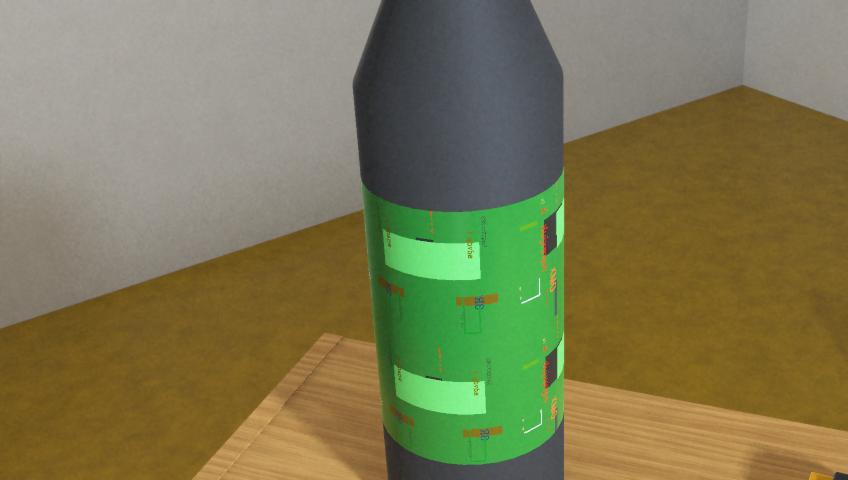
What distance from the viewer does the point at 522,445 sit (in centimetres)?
45.8

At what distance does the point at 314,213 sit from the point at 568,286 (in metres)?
0.931

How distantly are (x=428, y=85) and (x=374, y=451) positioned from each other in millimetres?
206

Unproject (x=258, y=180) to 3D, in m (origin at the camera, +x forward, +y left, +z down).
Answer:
(3.729, 0.527, -0.189)

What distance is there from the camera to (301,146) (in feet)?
12.373

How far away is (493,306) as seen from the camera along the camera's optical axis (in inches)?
16.72

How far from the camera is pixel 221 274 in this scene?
3645 millimetres

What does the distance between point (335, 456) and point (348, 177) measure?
340.7cm

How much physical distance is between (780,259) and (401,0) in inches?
130.69

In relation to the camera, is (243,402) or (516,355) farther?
(243,402)

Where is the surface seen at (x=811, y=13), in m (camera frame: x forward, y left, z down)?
(4.431, -1.466, -0.857)

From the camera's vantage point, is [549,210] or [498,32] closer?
[498,32]

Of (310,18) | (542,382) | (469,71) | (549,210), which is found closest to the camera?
(469,71)

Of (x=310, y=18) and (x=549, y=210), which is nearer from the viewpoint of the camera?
(x=549, y=210)

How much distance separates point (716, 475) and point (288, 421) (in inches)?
7.79

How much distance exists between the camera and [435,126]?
39.2 cm

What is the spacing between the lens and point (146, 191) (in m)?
3.527

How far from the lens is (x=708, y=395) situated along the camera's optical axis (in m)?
2.939

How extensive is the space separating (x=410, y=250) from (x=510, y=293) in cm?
4.0

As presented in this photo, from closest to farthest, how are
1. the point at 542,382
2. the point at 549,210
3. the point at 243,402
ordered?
the point at 549,210
the point at 542,382
the point at 243,402

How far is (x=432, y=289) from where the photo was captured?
0.423 metres

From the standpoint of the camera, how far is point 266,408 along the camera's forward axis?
56.6cm

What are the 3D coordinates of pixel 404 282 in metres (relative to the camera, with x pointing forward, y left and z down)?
(0.428, 0.007, 0.016)
